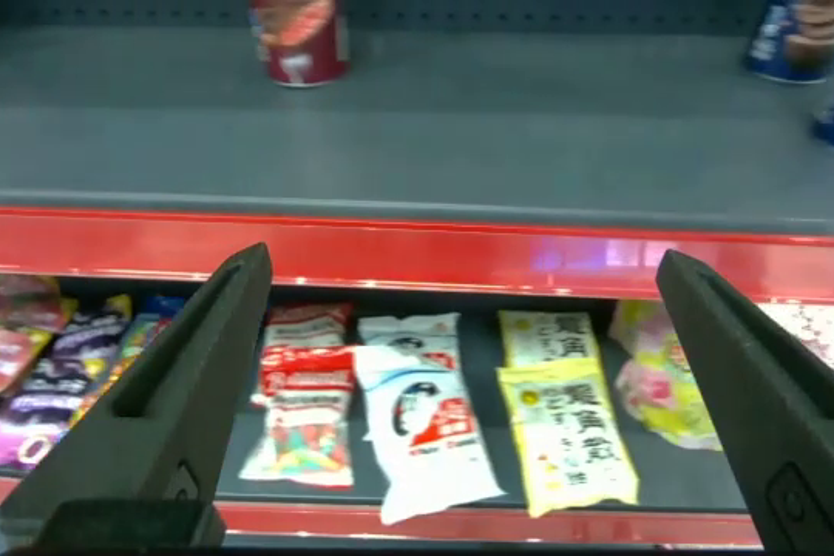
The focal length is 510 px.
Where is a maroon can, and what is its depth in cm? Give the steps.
Pixel: (298, 25)
Edges: (260, 43), (346, 43)
Size in pixels = 346 - 260 = 86 px
Real size ≈ 6.3 cm
Depth = focal length · real size / size in pixels = 510 · 6.3 / 86 = 37.4 cm
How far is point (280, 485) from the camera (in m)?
0.564
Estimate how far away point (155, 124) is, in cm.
35.0
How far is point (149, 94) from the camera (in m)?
0.385
